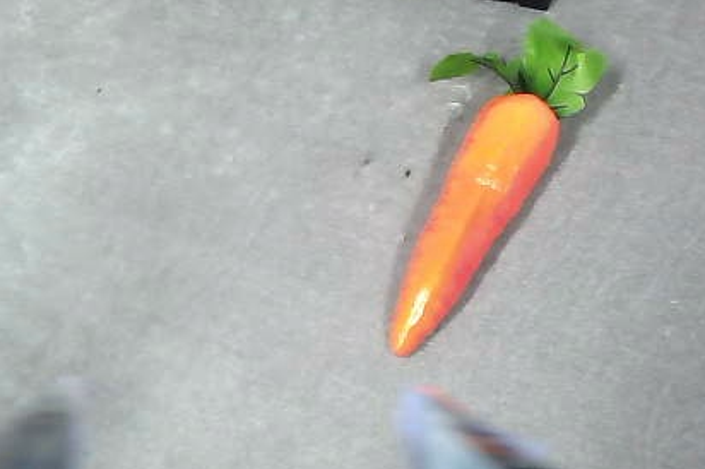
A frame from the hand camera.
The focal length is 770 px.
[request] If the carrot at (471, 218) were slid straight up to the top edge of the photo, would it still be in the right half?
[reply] Yes.
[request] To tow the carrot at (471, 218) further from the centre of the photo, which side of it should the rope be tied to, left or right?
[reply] Right.
